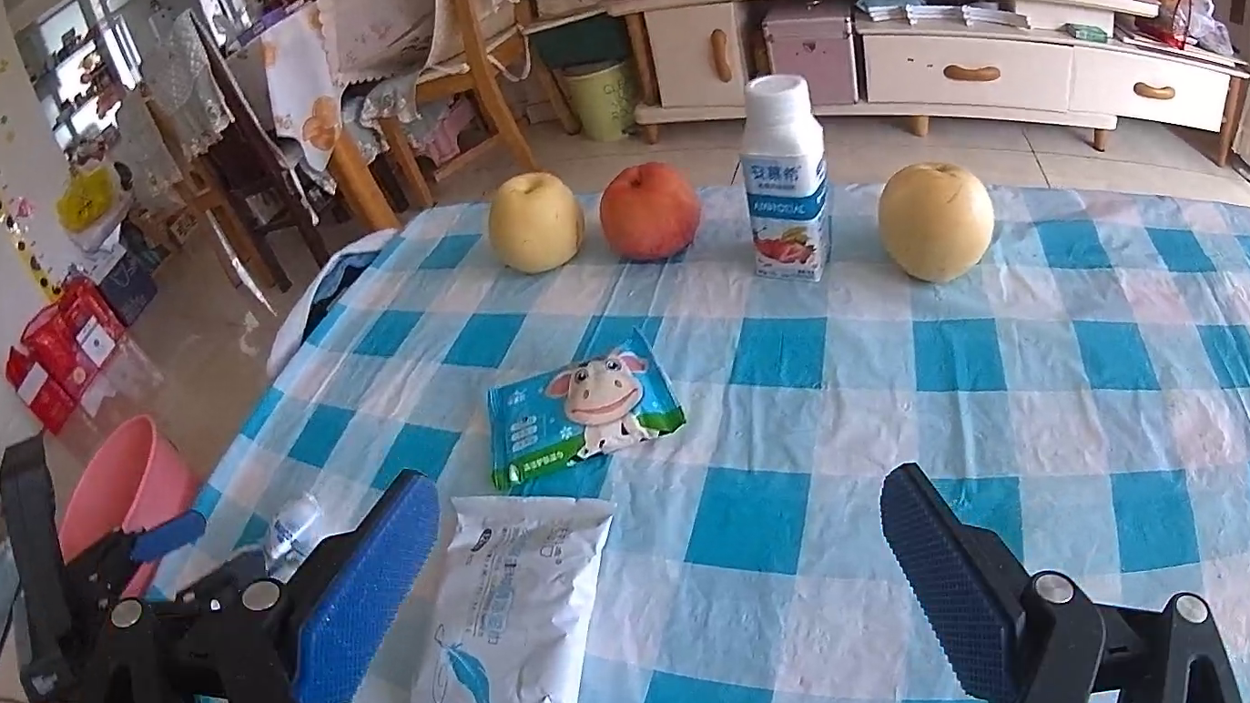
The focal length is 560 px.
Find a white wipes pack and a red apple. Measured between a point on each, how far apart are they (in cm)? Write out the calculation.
White wipes pack: pixel (496, 687), depth ~ 20.5 cm
Red apple: pixel (648, 207), depth ~ 40.2 cm
Gap in the image plane ~ 25.5 cm
Depth gap = 40.2 - 20.5 = 19.7 cm
Straight-line distance = sqrt(gap in the image plane**2 + depth gap**2) = sqrt(25.5**2 + 19.7**2) = 32.2 cm
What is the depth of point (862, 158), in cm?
131.4
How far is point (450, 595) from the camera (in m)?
0.247
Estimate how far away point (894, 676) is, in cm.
19.1
